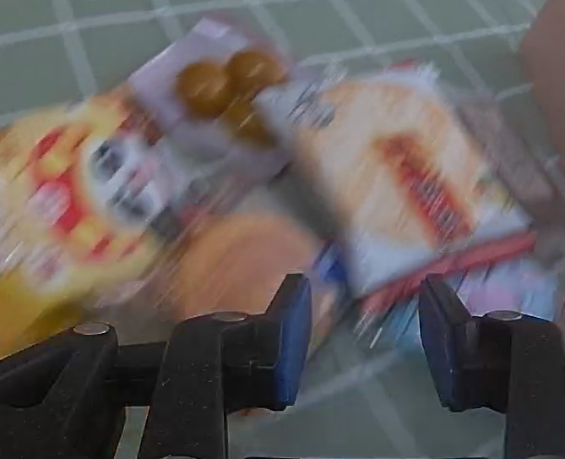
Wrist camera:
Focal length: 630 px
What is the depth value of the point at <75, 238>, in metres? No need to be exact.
around 0.20 metres
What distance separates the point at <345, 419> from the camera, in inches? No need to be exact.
around 9 inches
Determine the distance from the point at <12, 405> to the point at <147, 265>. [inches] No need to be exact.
around 5 inches
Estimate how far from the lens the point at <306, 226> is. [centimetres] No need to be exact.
around 26 centimetres
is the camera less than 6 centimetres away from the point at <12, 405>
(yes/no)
no
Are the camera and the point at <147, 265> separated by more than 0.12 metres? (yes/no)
yes
